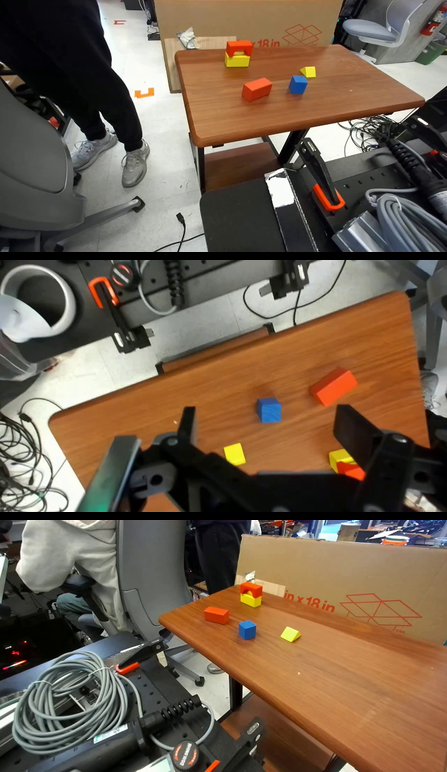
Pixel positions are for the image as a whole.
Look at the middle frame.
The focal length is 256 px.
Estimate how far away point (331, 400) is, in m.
0.41
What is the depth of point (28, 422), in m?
1.28
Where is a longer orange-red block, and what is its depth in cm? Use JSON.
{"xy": [335, 388], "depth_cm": 40.1}
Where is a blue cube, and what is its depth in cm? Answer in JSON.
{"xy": [270, 411], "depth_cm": 40.0}
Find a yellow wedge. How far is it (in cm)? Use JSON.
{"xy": [235, 454], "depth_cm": 43.6}
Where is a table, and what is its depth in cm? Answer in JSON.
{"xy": [223, 392], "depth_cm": 41.7}
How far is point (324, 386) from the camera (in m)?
0.40
